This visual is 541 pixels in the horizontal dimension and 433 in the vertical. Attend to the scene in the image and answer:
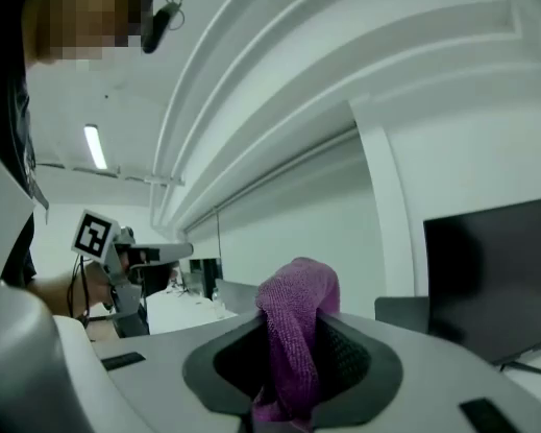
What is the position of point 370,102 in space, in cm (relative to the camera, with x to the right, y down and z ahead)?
(38.5, -47.4, 48.8)

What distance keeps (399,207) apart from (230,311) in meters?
1.221

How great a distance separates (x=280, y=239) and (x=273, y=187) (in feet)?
1.300

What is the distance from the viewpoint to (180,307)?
1239mm

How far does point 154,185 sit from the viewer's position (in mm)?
1629

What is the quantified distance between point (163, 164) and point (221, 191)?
1.904 ft

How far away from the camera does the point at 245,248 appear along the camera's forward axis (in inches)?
56.10

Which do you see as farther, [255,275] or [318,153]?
[255,275]

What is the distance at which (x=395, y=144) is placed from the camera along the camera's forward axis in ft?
1.419

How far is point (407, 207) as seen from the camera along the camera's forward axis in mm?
400

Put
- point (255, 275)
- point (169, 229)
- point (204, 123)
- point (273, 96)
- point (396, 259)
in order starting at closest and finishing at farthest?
point (396, 259) → point (273, 96) → point (204, 123) → point (255, 275) → point (169, 229)

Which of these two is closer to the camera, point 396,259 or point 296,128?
point 396,259

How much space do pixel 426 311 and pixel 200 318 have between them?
1.265 meters

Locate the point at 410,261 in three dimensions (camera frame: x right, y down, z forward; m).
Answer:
(0.431, 0.136, 0.363)

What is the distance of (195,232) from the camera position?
2.565 metres

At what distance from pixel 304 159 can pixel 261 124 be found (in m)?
0.374

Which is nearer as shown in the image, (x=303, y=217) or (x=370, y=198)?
(x=370, y=198)

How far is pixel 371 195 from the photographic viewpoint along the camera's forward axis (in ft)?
2.166

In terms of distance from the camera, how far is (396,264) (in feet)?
1.297

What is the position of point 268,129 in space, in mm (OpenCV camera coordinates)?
(-26, -584, 1007)

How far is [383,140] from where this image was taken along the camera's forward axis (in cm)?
45.5

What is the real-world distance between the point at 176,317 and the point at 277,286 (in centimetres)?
135.1

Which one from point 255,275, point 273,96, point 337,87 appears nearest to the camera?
point 337,87
